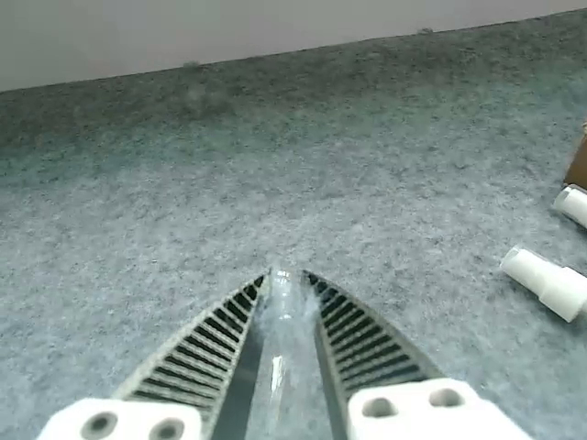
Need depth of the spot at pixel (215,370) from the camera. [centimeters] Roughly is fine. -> Roughly 10cm.
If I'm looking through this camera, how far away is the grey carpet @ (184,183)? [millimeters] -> Roughly 319mm.
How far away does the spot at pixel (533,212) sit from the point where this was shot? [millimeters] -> Roughly 272mm.
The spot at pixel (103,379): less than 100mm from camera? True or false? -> False.
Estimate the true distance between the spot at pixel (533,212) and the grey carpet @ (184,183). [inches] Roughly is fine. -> Roughly 10in.
